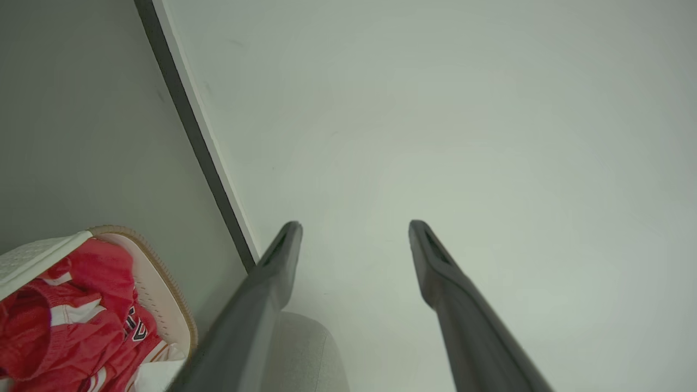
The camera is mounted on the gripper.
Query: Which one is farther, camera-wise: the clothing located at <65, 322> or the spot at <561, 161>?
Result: spot at <561, 161>
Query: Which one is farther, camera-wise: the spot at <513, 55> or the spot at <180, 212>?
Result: spot at <180, 212>
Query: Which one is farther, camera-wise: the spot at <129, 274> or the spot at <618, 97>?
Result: spot at <618, 97>
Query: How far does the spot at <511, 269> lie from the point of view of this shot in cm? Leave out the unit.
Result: 78.8
